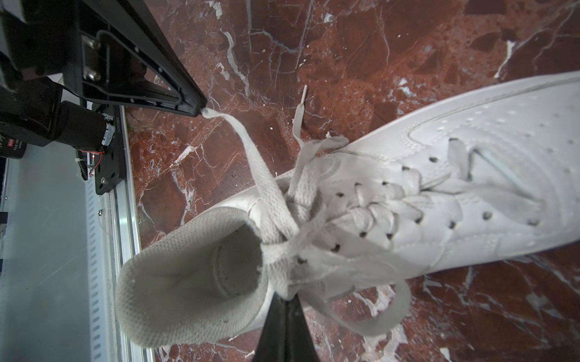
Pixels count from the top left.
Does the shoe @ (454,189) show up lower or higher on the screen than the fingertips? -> higher
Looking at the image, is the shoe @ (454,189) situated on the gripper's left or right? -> right
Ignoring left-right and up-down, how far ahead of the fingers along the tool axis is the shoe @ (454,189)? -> 15 millimeters
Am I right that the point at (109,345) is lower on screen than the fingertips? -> yes
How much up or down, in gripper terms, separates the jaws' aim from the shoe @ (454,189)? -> 46 millimeters up
